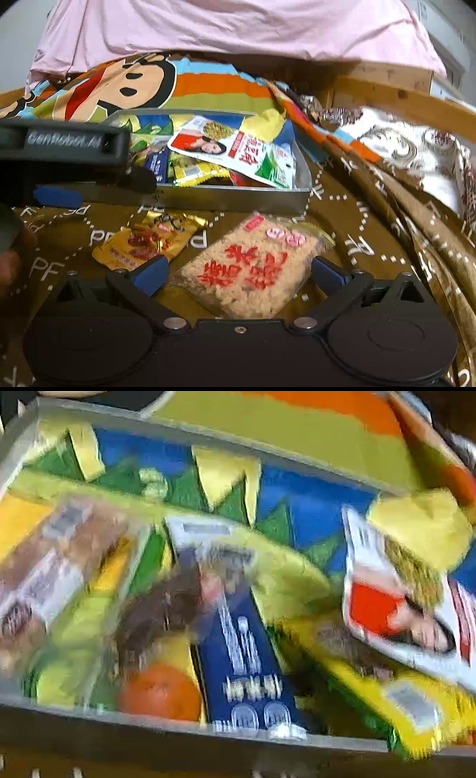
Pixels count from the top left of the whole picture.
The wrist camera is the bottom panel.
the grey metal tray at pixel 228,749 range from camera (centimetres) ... 18.9
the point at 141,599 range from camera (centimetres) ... 22.8
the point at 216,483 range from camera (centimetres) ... 37.8
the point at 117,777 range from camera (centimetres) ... 18.5
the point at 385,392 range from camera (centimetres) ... 56.9
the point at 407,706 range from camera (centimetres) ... 20.7
